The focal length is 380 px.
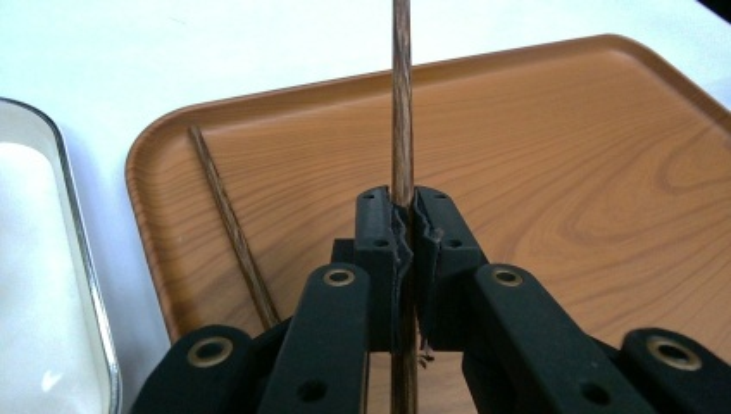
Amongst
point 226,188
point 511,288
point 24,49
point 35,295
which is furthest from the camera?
point 24,49

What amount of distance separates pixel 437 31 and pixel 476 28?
0.04 m

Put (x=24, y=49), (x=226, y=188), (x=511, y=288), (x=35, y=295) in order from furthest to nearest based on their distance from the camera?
(x=24, y=49)
(x=226, y=188)
(x=35, y=295)
(x=511, y=288)

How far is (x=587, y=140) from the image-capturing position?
233mm

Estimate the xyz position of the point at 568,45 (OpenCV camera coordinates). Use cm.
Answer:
(15.4, -12.3, 28.3)

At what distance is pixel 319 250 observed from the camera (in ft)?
0.50

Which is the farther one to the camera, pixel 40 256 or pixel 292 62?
pixel 292 62

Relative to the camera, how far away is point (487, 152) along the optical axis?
0.21 m

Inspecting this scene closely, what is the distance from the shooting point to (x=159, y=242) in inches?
5.33

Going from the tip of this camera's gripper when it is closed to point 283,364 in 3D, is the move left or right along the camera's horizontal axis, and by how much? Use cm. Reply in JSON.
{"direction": "left", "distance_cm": 2.1}

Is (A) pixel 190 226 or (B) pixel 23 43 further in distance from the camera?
(B) pixel 23 43

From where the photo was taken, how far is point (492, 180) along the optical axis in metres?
0.20

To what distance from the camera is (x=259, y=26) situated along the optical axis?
229 millimetres

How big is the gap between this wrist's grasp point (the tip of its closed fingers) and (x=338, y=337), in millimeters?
58

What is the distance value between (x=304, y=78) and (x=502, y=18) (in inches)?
7.63

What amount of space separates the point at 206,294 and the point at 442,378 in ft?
0.30

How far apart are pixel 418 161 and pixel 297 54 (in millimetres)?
100

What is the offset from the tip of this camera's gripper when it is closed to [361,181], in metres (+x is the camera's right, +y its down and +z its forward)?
(-0.012, -0.014, 0.065)

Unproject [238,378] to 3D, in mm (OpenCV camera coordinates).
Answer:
(-19, 25, 54)

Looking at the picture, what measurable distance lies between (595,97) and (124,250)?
11.69 inches

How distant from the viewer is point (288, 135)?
0.598 ft

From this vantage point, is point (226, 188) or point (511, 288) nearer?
point (511, 288)

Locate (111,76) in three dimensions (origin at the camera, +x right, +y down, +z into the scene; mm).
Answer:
(-124, -64, 182)

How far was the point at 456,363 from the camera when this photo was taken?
13.7cm

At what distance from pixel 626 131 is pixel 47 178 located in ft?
1.05

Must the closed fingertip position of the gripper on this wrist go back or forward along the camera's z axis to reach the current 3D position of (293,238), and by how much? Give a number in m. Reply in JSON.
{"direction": "forward", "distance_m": 0.041}

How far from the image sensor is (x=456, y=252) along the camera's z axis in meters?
0.08
